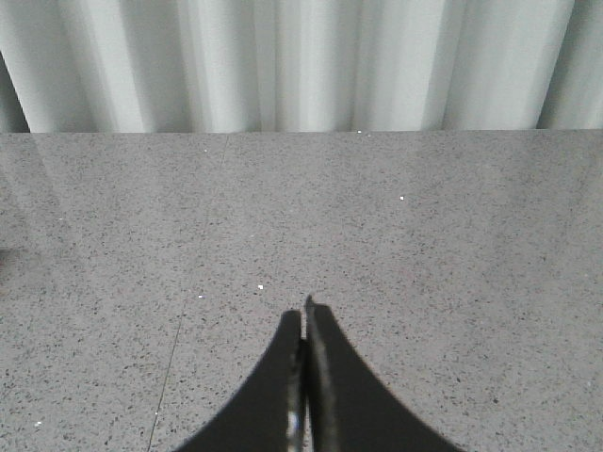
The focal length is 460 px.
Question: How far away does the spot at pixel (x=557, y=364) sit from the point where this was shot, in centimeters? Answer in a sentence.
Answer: The estimated depth of the spot at pixel (x=557, y=364) from the camera is 35.6 centimeters.

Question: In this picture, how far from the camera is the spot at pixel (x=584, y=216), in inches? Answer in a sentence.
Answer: The distance from the camera to the spot at pixel (x=584, y=216) is 19.8 inches.

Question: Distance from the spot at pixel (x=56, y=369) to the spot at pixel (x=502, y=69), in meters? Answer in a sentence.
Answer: Between the spot at pixel (x=502, y=69) and the spot at pixel (x=56, y=369), the distance is 0.629 meters.

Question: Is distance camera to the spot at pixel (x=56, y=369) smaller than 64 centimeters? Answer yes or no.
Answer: Yes.

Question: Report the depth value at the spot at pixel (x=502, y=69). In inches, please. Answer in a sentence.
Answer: The spot at pixel (x=502, y=69) lies at roughly 25.2 inches from the camera.

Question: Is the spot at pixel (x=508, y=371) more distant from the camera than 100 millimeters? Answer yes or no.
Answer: Yes.

